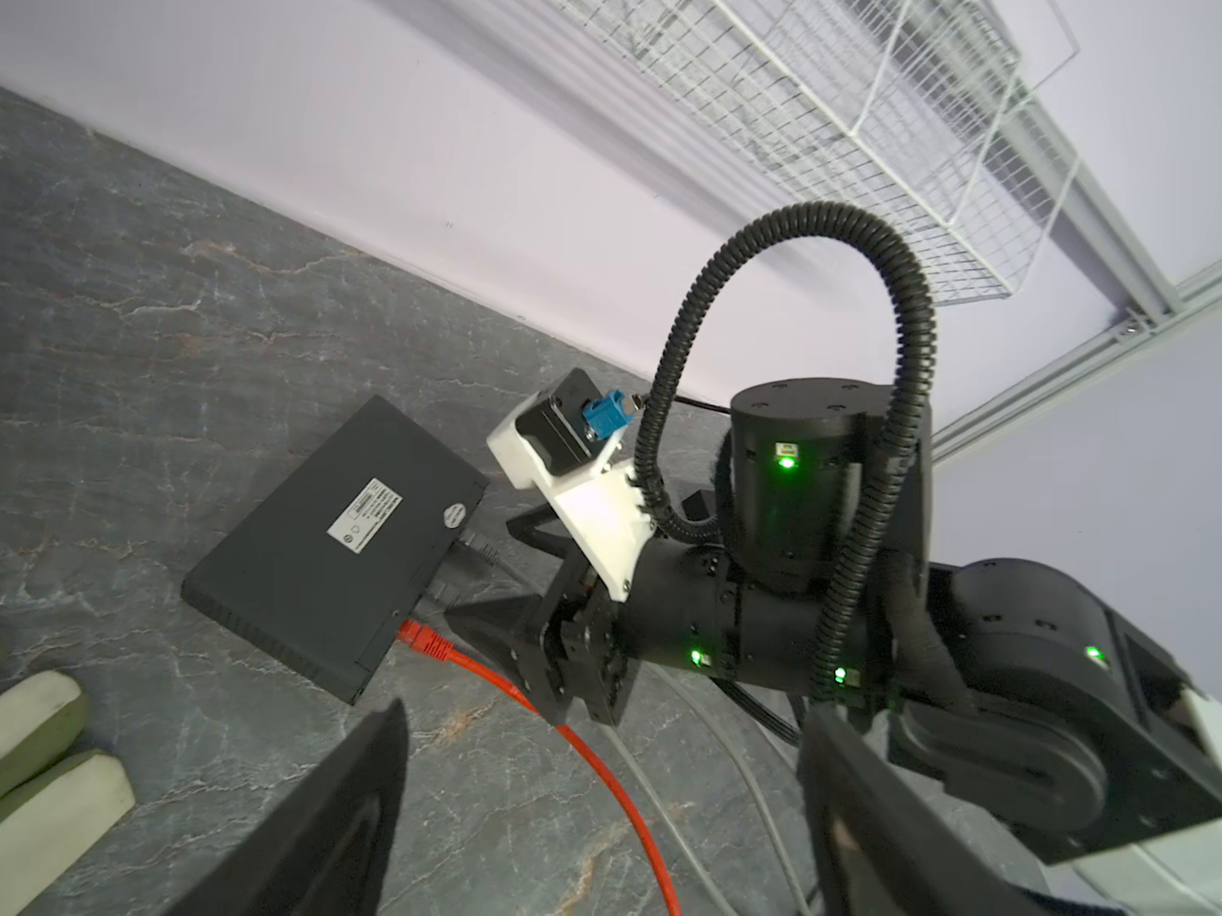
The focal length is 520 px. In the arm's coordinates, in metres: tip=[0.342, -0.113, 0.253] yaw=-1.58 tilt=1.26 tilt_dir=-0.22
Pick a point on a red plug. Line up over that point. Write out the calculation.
Red plug: pixel (423, 639)
Spot straight below the gripper: (300, 876)
Error right in the picture ~ 0.030 m
Error up in the picture ~ 0.107 m
Picture right, in the arm's axes = (cos(yaw), sin(yaw)) = (cos(-1.58), sin(-1.58)) = (-0.009, -1.000)
Picture up, in the arm's axes = (-sin(yaw), cos(yaw)) = (1.000, -0.009)
Move = error right * picture right + error up * picture up = 0.030 * (-0.009, -1.000) + 0.107 * (1.000, -0.009) = (0.107, -0.031) m
Target = tip + move = (0.342, -0.113) + (0.107, -0.031) = (0.449, -0.144) m
Distance to move = sqrt(0.107**2 + (-0.031)**2) = 0.111 m
Lined up before the move (within 0.02 m)? 0.111 >= 0.02, so no
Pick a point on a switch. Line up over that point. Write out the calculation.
Switch: pixel (338, 542)
Spot straight below the gripper: (300, 876)
Error right in the picture ~ -0.033 m, ignoring height (the point only appears right of the landing spot because of the viewpoint)
Error up in the picture ~ 0.144 m
Picture right, in the arm's axes = (cos(yaw), sin(yaw)) = (cos(-1.58), sin(-1.58)) = (-0.009, -1.000)
Picture up, in the arm's axes = (-sin(yaw), cos(yaw)) = (1.000, -0.009)
Move = error right * picture right + error up * picture up = -0.033 * (-0.009, -1.000) + 0.144 * (1.000, -0.009) = (0.144, 0.032) m
Target = tip + move = (0.342, -0.113) + (0.144, 0.032) = (0.486, -0.081) m
Distance to move = sqrt(0.144**2 + 0.032**2) = 0.148 m
Lined up before the move (within 0.02 m)? 0.148 >= 0.02, so no
